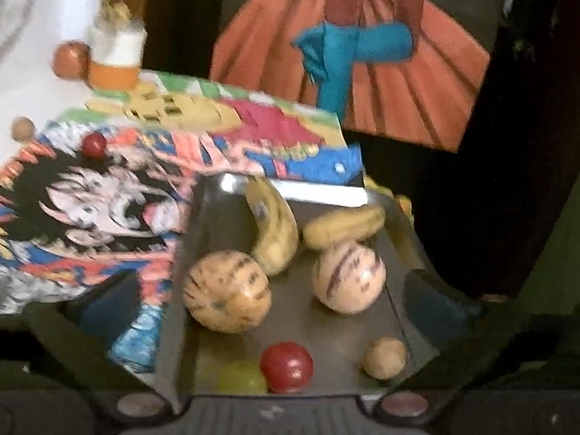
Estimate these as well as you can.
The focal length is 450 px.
**width of the small tan round fruit near (226,290), in cm? No need to be exact. Return JSON.**
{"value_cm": 5}

**Which object, the banana near (276,243) or the small red fruit near (286,361), has more distance to the camera? Return JSON.**
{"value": "banana"}

**So how far away from us is the metal tray in this picture, in cm? No need to be exact. Return JSON.**
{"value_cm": 24}

**Range to the small tan round fruit near (226,290), in cm? No need to be exact. Return JSON.**
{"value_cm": 25}

**How far is the small tan round fruit near (226,290) to the banana near (276,243), in cm? No need to be exact. Return JSON.**
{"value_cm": 9}

